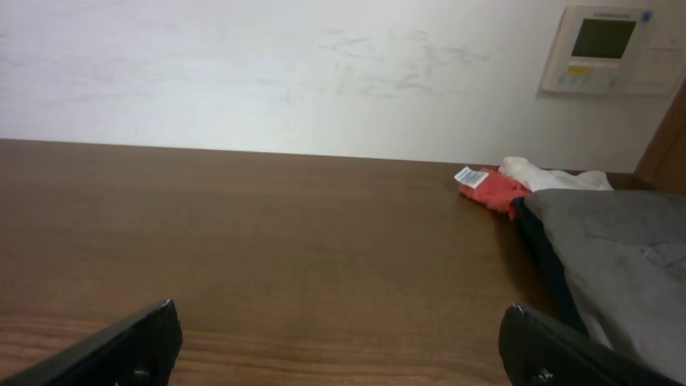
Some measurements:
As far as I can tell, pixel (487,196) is 0.50m from the camera.
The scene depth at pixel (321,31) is 0.54m.
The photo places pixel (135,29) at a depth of 0.53m.
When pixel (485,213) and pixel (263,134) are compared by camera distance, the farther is pixel (263,134).
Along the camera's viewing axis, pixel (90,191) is 0.48m out.
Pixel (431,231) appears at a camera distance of 0.45m.
